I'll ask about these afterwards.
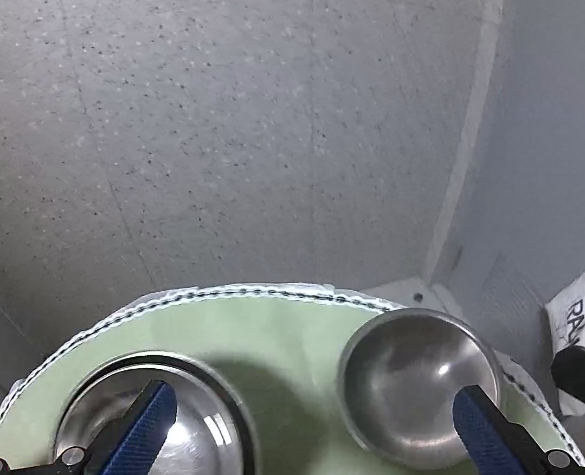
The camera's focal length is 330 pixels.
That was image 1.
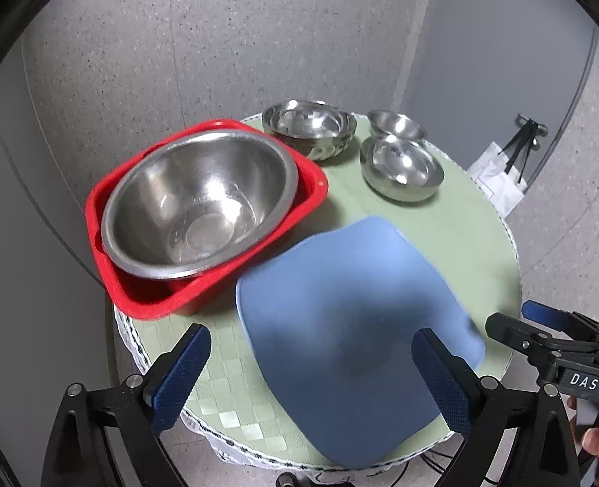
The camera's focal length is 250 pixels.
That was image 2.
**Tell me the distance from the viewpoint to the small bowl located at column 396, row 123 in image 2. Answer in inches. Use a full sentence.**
The camera sees the small bowl located at column 396, row 123 in image 2 at a depth of 18 in.

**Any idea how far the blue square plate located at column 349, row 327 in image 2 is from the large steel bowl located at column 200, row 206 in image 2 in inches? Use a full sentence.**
The distance of the blue square plate located at column 349, row 327 in image 2 from the large steel bowl located at column 200, row 206 in image 2 is about 10 in.

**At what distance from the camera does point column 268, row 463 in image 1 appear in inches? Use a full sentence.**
The z-distance from the camera to point column 268, row 463 in image 1 is 7 in.

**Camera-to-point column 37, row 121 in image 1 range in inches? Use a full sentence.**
The camera is separated from point column 37, row 121 in image 1 by 25 in.

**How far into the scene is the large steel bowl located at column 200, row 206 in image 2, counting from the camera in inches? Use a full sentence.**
The depth of the large steel bowl located at column 200, row 206 in image 2 is 13 in.

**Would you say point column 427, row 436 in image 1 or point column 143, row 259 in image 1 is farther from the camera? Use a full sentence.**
Checking point column 427, row 436 in image 1 against point column 143, row 259 in image 1, the farther from the camera turns out to be point column 143, row 259 in image 1.

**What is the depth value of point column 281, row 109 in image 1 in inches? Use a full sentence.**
The scene depth at point column 281, row 109 in image 1 is 33 in.

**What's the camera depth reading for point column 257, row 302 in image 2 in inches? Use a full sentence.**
The range from the camera to point column 257, row 302 in image 2 is 8 in.

